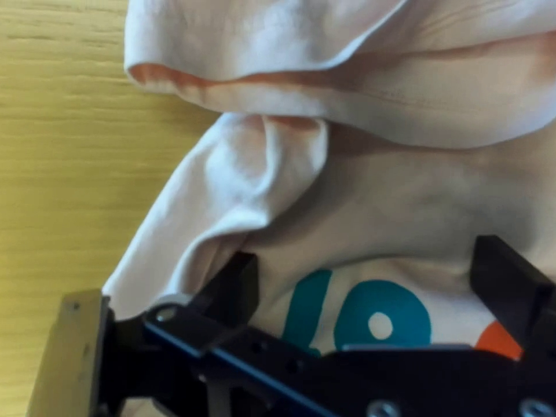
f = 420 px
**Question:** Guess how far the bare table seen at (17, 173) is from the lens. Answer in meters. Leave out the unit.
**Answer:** 0.141

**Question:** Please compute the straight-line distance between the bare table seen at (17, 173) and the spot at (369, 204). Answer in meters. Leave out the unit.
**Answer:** 0.119

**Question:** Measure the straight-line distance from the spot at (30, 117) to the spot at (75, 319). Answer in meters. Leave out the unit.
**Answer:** 0.075

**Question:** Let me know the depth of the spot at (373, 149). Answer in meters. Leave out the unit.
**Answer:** 0.152

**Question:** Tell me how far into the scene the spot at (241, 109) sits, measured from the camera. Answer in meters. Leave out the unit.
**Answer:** 0.134

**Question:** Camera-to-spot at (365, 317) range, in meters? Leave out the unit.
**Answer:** 0.159

